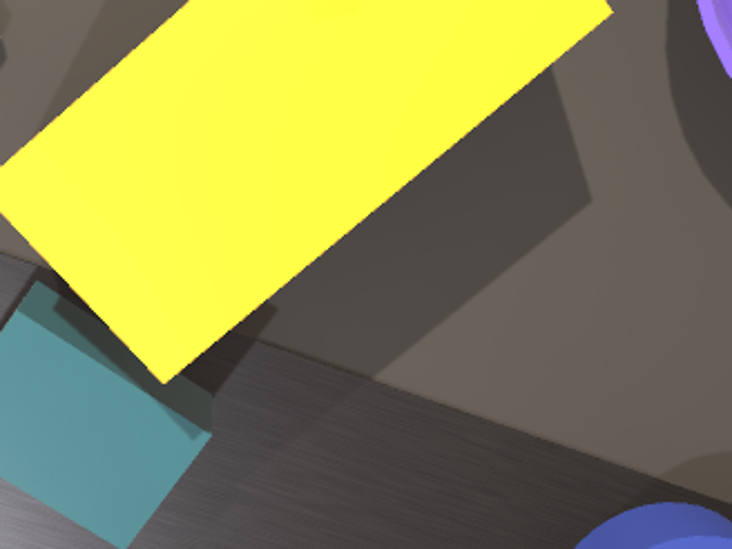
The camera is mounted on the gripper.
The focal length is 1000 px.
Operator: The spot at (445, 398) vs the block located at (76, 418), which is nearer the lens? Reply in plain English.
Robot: Of the spot at (445, 398) and the block located at (76, 418), nearest the camera position is the block located at (76, 418).
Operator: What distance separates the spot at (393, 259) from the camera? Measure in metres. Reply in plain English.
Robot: The spot at (393, 259) sits 0.260 m from the camera.
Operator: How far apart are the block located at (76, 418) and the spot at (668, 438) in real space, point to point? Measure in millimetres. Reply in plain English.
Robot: A string stretched from the block located at (76, 418) to the spot at (668, 438) would measure 161 mm.
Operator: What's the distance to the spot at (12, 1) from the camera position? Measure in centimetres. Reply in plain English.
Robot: The spot at (12, 1) appears at a camera distance of 23.1 cm.
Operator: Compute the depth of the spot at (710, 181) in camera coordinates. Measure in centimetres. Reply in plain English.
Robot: In camera coordinates, the spot at (710, 181) has a depth of 26.8 cm.
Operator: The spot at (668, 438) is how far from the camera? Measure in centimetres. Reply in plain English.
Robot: The spot at (668, 438) is at a depth of 28.4 cm.
